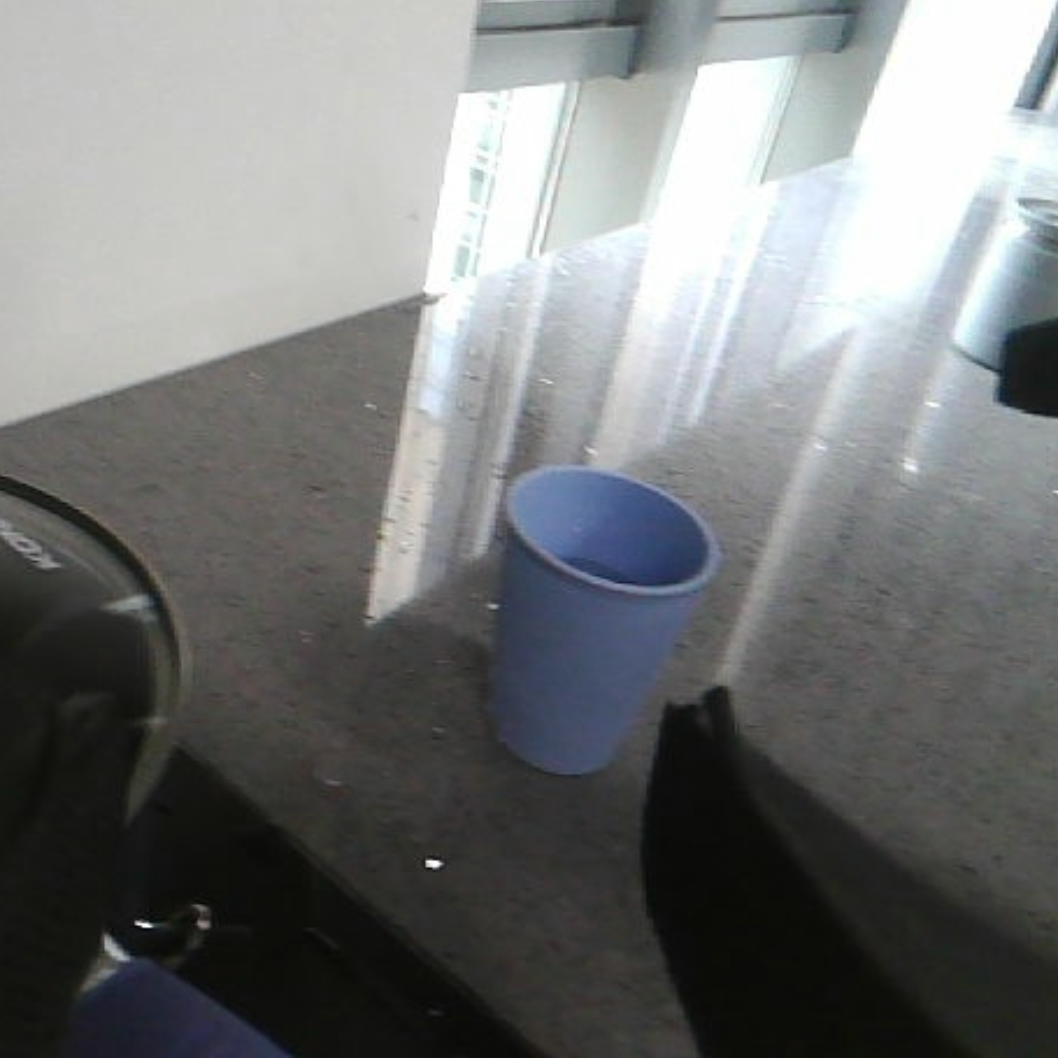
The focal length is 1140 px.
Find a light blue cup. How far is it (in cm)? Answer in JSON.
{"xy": [610, 559], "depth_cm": 48.6}
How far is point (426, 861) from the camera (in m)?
0.425
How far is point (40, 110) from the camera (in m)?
0.538
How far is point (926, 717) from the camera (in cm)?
54.6
